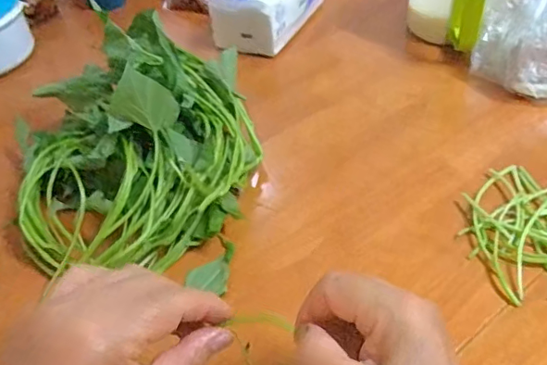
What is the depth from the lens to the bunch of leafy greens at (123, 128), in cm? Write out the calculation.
Edge pixels: (149, 10), (150, 270)
Physical span across the view ≈ 22.7 cm
Span in pixels = √((150 − 149)² + (270 − 10)²) = 260 px
Focal length ≈ 510 px
Distance = focal length × physical span ÷ span in pixels = 510 × 22.7 ÷ 260 = 44.5 cm
